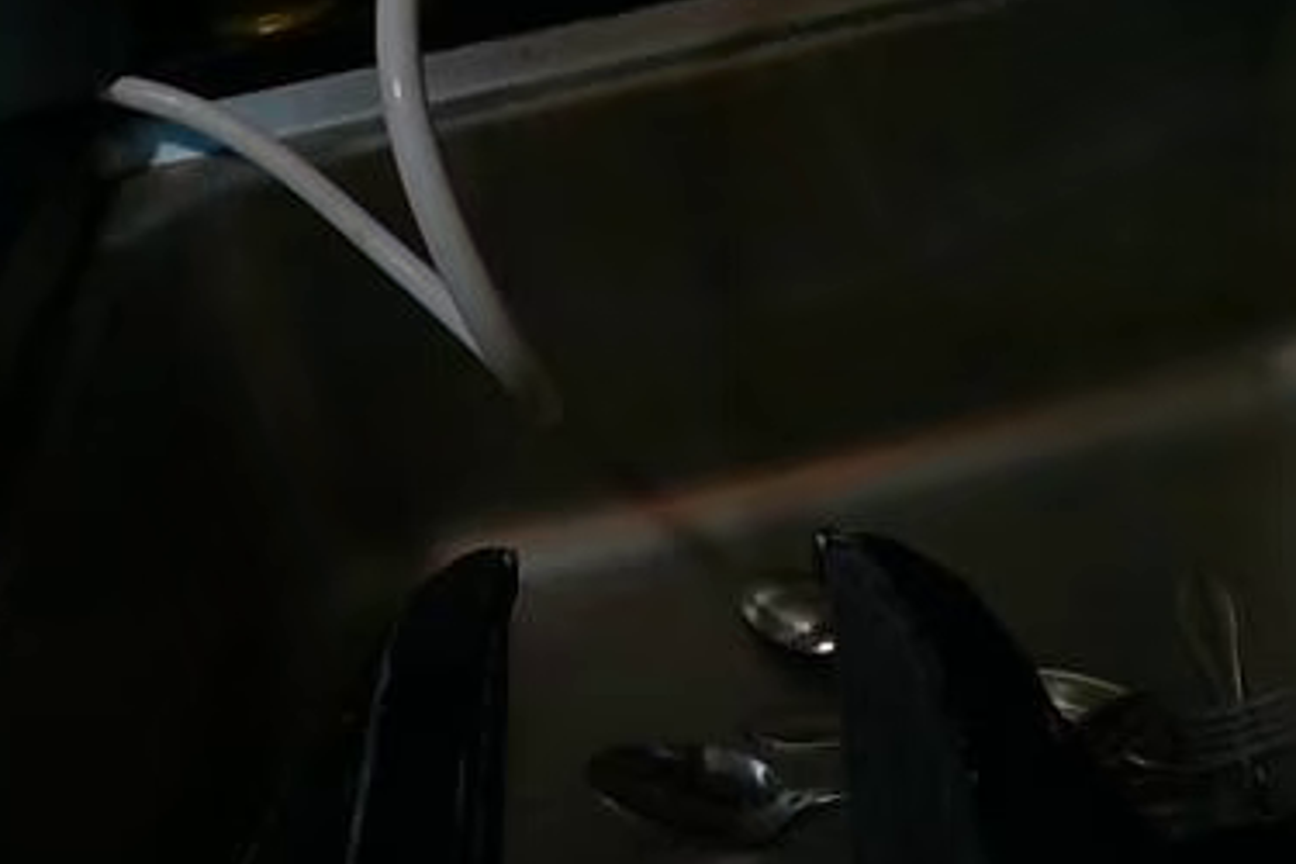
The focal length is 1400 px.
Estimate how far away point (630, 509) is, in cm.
56.1
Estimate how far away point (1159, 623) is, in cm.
50.0
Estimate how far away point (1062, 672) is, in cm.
49.0
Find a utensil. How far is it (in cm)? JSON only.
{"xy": [706, 789], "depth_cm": 46.7}
